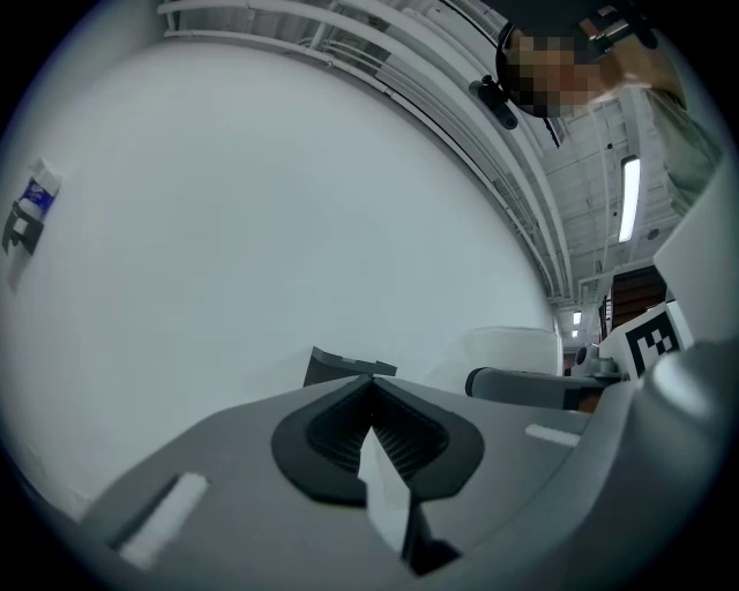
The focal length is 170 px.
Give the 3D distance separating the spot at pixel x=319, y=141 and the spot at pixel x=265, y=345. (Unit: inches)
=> ~26.4 in
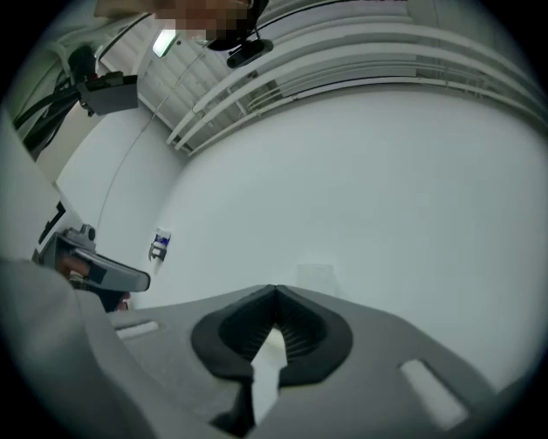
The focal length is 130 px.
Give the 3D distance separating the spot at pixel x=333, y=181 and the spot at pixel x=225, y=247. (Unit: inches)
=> ~20.9 in
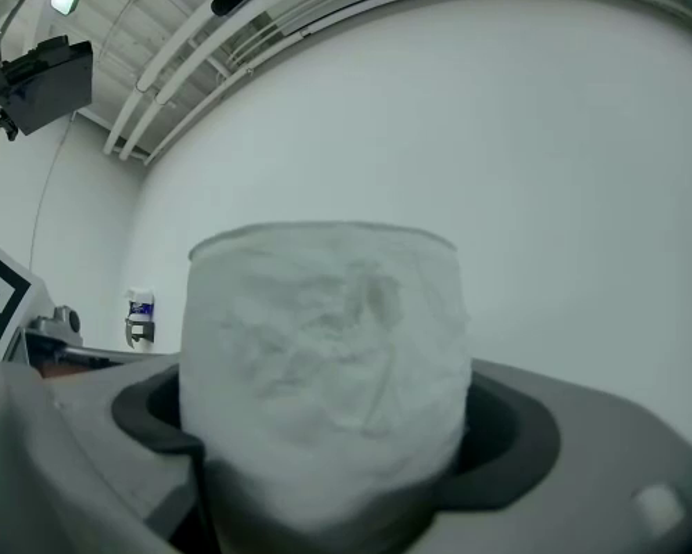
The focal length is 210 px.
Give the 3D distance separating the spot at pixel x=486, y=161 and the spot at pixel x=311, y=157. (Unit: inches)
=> ~18.3 in
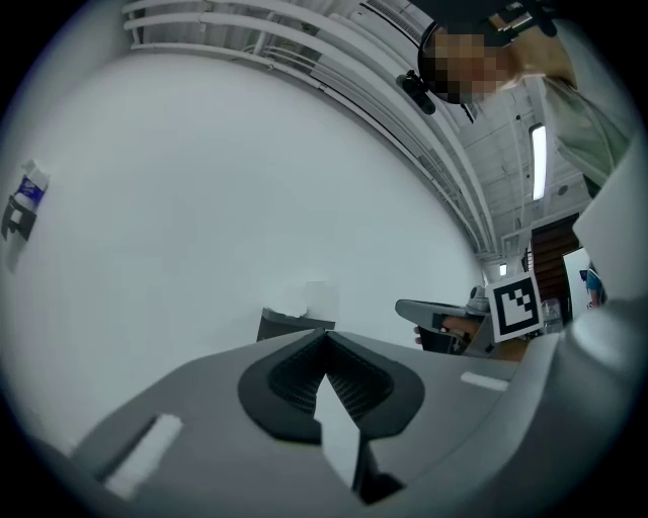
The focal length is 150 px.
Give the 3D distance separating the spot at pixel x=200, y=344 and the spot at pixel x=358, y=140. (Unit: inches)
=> ~52.8 in
